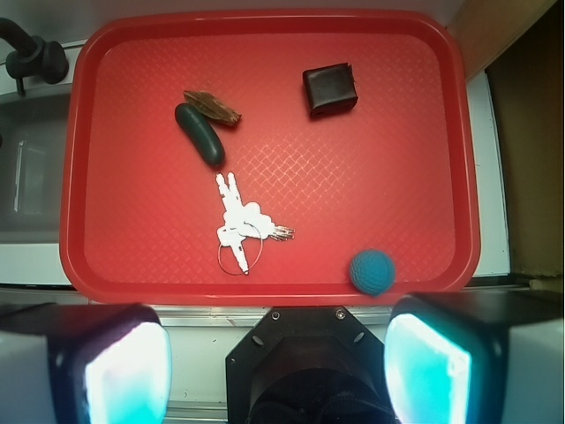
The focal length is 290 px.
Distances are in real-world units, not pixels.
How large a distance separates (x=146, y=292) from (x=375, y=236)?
0.237 metres

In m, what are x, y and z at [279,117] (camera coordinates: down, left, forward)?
(-0.104, -0.012, 0.306)

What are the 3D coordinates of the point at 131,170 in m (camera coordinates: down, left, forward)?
(-0.049, 0.150, 0.313)

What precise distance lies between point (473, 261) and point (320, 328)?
6.28 inches

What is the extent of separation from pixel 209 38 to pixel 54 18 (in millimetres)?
187

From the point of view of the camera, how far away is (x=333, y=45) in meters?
0.313

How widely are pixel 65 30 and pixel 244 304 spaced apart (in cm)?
38.7

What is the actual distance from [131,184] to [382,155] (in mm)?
266

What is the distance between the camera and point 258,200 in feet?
0.984

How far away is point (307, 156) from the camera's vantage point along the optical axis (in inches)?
11.84

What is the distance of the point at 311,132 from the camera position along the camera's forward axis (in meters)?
0.303

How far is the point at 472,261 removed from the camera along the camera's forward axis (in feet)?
0.872

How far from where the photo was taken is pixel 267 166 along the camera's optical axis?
0.992ft

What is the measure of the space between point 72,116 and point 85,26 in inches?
4.62

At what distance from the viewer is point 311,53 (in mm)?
314

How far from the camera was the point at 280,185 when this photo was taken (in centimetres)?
30.0

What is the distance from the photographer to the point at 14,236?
325 millimetres

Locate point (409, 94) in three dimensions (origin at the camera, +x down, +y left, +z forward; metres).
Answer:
(-0.129, -0.150, 0.302)
